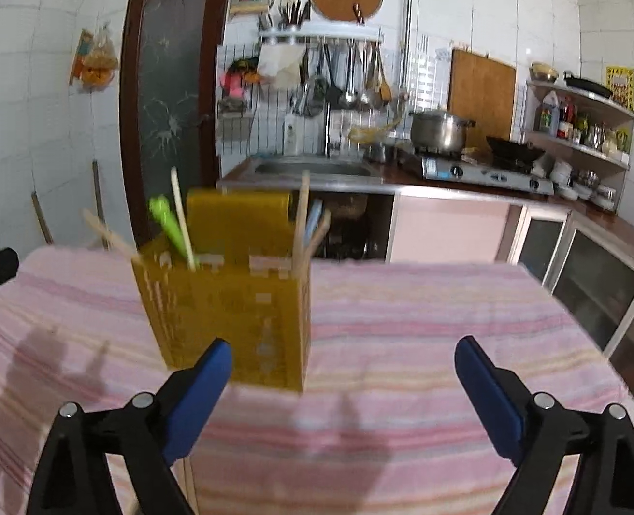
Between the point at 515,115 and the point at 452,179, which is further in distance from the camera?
the point at 515,115

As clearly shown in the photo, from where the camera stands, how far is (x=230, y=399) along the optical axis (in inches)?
9.86

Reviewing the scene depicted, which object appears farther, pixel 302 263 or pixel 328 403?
pixel 328 403

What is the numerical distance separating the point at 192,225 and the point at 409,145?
127.0 centimetres

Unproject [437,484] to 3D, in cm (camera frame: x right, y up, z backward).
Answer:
(9.0, -18.1, -17.0)

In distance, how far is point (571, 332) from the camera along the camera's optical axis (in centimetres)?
29.3

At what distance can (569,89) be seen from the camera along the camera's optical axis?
0.987 m

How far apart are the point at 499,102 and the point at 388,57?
2.288ft

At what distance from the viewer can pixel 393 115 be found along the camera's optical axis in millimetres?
1347

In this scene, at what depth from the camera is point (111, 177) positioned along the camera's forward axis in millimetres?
1481

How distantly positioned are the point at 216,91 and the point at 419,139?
1.033 meters

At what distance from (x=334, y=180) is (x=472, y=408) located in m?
0.859

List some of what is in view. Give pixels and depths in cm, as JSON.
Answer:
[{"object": "green plastic utensil", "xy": [166, 220], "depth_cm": 27.0}]

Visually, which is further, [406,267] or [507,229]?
[507,229]

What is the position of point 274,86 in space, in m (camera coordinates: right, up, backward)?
(-0.209, 0.787, -1.206)

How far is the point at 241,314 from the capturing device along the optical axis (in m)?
0.231

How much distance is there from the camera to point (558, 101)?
43.72 inches

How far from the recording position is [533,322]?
1.073ft
